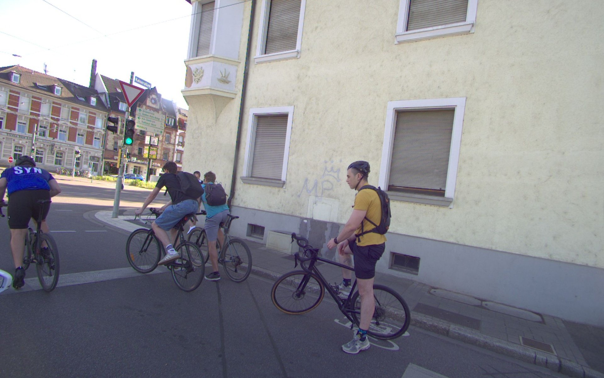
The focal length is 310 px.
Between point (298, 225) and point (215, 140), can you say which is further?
point (215, 140)

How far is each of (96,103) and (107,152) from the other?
8.03 metres

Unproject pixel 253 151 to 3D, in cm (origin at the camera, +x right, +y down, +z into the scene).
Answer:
(-145, -128, 893)

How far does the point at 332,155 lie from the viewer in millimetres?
7474

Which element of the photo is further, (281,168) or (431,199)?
(281,168)

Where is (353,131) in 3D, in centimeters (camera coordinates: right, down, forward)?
(115, -148, 720)

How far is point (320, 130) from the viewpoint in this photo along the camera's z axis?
7668mm

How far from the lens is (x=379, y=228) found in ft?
10.7

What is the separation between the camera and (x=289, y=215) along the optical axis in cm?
800

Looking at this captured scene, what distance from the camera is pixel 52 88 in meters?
48.0

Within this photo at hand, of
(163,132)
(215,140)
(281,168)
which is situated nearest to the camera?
(281,168)

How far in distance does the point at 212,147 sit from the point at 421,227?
21.4ft

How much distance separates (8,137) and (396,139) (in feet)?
189

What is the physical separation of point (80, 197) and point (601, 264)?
19.3 m

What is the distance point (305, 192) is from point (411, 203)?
2583 millimetres

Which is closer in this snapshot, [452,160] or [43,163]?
[452,160]

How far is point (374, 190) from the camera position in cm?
329

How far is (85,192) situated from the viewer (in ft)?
61.1

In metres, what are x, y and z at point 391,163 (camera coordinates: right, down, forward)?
(1.94, -0.73, 6.85)

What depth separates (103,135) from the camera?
178 ft

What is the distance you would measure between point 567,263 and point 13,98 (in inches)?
2417

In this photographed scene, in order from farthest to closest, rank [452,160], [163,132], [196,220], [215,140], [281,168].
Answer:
[163,132] > [215,140] > [281,168] > [452,160] > [196,220]

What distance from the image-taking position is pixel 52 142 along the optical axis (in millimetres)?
47985
